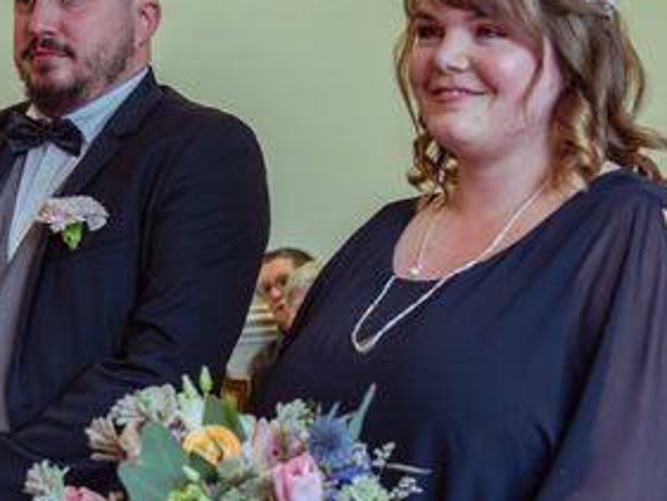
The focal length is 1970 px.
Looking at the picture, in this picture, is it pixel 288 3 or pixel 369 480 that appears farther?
pixel 288 3

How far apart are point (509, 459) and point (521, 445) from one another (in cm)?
2

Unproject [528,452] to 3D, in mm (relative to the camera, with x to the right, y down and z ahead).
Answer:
(193, 200, 1963)

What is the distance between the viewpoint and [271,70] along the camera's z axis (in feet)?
23.4

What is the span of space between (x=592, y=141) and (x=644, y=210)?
0.37 ft

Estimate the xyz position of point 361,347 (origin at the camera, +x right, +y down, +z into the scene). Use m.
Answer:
(0.03, 0.10, 2.07)

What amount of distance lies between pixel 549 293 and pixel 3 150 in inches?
43.8

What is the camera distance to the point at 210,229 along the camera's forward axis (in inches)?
106

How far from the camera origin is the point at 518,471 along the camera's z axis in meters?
1.97

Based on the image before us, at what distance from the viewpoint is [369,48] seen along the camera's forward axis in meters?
7.46

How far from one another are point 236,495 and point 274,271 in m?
4.60

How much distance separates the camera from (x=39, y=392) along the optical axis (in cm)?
268

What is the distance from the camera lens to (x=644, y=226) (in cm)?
199

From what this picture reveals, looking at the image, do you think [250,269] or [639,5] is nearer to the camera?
[250,269]

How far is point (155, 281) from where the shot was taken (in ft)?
8.76

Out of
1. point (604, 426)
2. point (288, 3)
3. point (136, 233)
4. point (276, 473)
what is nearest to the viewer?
point (276, 473)

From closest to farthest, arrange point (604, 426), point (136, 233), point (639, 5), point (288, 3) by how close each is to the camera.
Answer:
point (604, 426) < point (136, 233) < point (288, 3) < point (639, 5)

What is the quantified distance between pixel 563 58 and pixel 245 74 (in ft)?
16.5

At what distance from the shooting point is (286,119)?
7.20m

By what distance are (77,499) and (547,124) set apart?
2.32 ft

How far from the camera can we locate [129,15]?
2812 mm

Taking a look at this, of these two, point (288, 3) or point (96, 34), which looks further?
point (288, 3)

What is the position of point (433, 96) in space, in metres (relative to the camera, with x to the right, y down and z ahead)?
(0.10, -0.16, 2.07)
